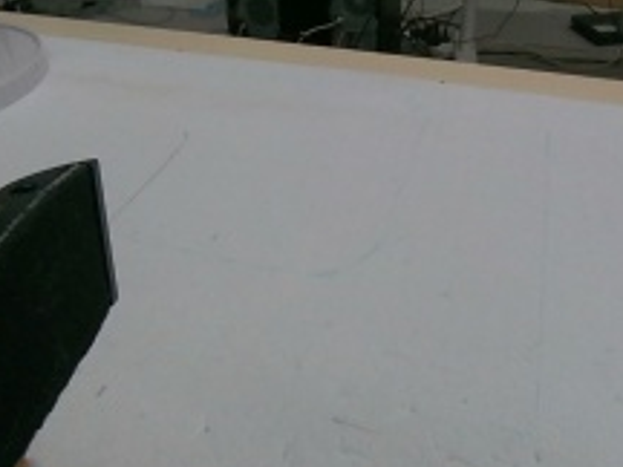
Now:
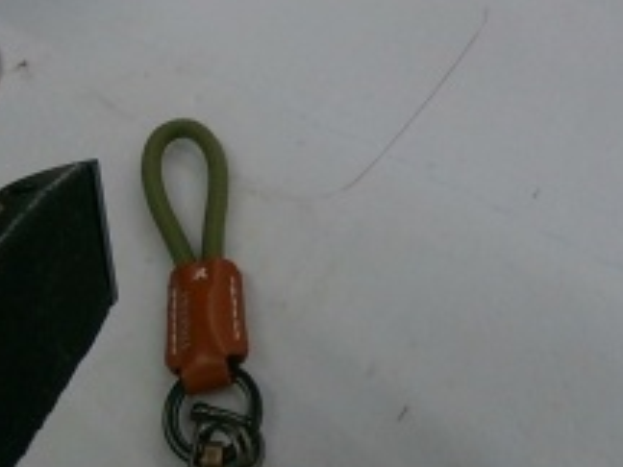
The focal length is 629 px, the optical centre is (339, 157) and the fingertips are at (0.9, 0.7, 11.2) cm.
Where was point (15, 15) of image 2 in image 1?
out of view
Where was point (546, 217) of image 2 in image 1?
[223, 250]
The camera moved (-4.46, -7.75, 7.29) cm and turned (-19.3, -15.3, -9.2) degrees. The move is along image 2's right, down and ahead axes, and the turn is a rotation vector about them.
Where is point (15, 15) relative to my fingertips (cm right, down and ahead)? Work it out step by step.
In image 1: out of view, so can't triangulate
Depth ≈ 30.3 cm
Right of the camera = (x - centre x) * depth / focal length = (15 - 339) * 30.3 / 629 = -15.6 cm
Down from the camera = (y - centre y) * depth / focal length = (15 - 157) * 30.3 / 629 = -6.8 cm
From the fingertips = (right, down, depth) - fingertips = (-15.6, -6.8, 30.3) - (0.9, 0.7, 11.2) = (-16.5, -7.5, 19.1) cm
Between the fingers? no
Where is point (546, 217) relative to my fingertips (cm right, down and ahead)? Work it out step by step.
In image 1: (223, 250)
Lens distortion: small
Corrected for the turn = (223, 250) rotated by (19.3, 15.3, 9.2) degrees = (397, 30)
Parallax in y = 30 - 217 = -187 px
Pixels from centre = 30 - 157 = -127 px
Depth = (focal length * move down - pixels from centre * move ahead) / parallax = (629 * (-7.75) - (-127) * 7.29) / (-187) = (-4874.75 - (-925.83)) / (-187) = -3948.92 / (-187) = 21.1 cm
Right of the camera = (x - centre x) * depth / focal length = (546 - 339) * 21.1 / 629 = 6.9 cm
Down from the camera = (y - centre y) * depth / focal length = (217 - 157) * 21.1 / 629 = 2.0 cm
From the fingertips = (right, down, depth) - fingertips = (6.9, 2.0, 21.1) - (0.9, 0.7, 11.2) = (6.0, 1.3, 9.9) cm
Between the fingers? no
